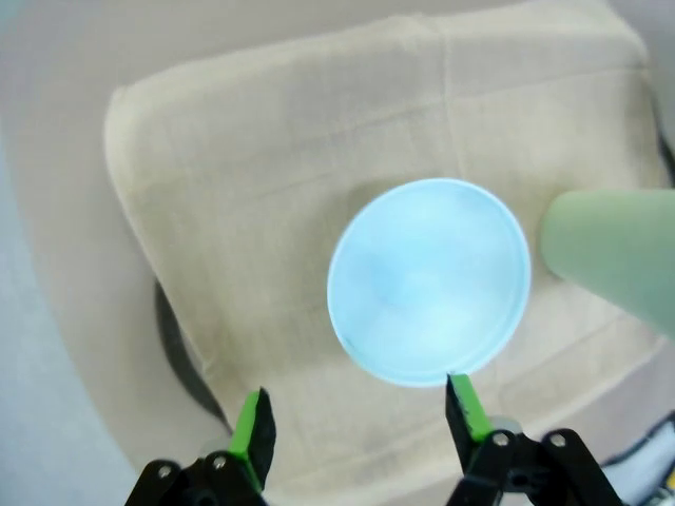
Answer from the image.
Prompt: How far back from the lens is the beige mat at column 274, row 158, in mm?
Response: 208 mm

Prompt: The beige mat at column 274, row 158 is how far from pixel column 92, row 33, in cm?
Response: 14.5 cm

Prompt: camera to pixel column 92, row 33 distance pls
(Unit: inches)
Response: 6.7 in

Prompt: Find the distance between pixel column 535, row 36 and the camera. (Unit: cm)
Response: 22.1 cm

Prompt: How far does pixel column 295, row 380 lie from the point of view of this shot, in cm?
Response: 24.1 cm

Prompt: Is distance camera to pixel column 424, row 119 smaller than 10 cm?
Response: Nope

